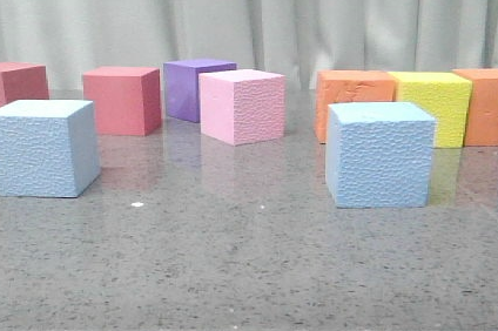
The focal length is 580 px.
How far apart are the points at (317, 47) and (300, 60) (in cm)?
3.2
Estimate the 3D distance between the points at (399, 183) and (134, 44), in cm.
56.0
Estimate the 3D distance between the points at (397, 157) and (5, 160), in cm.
26.9
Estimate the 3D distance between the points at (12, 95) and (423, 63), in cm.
56.0
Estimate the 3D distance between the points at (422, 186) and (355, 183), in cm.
4.4
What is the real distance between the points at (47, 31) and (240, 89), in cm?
44.0
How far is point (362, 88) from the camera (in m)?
0.524
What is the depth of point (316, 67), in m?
0.842
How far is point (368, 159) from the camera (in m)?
0.376
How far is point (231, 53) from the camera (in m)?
0.814
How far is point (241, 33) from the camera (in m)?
0.807
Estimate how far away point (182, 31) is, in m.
0.830
